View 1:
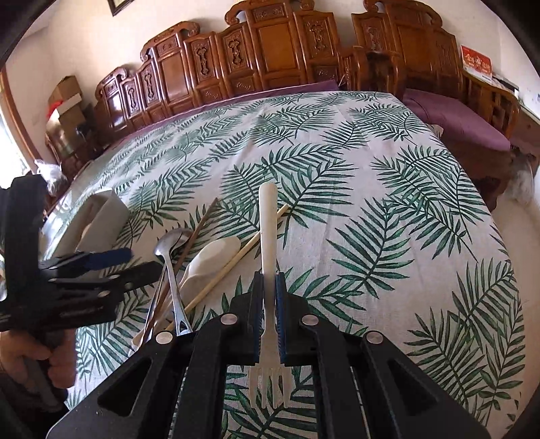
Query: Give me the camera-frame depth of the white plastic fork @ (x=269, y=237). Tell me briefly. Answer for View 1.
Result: Maybe 12.8cm.
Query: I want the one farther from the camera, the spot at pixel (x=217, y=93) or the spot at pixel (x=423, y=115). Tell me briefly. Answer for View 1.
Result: The spot at pixel (x=217, y=93) is further away.
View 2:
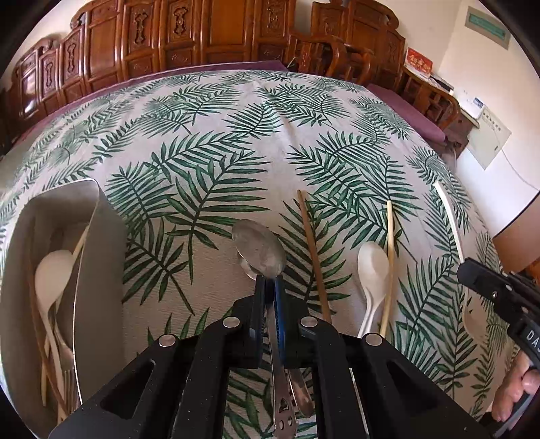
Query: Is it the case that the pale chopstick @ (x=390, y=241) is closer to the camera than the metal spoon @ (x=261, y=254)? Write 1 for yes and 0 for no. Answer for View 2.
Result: 0
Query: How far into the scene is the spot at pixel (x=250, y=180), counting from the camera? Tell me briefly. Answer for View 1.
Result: About 26.4cm from the camera.
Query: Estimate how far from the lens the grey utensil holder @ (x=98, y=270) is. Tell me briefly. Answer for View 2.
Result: That's 9.3cm.
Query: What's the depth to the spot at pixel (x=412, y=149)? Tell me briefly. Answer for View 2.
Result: Approximately 29.5cm.
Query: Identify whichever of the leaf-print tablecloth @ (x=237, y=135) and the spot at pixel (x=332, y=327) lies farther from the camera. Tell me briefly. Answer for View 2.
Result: That's the leaf-print tablecloth @ (x=237, y=135).
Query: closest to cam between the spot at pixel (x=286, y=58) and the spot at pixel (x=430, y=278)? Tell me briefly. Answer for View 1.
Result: Pretty sure it's the spot at pixel (x=430, y=278).
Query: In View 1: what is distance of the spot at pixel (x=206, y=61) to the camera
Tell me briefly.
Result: Somewhere near 92.6cm.
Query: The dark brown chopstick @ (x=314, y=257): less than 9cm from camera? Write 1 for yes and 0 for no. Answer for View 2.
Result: 0
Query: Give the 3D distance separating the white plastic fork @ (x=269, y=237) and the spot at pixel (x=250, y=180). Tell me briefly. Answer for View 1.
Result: Estimated: 15.3cm.
